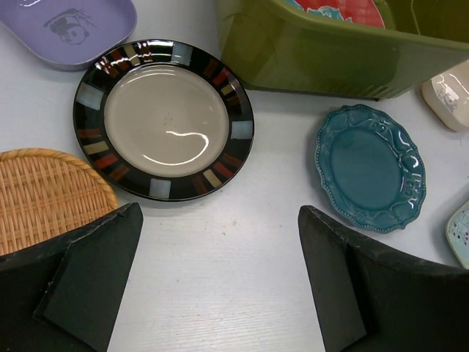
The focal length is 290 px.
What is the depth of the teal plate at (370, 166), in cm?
43.1
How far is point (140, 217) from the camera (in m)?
0.15
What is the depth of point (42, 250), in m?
0.09
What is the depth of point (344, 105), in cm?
47.9
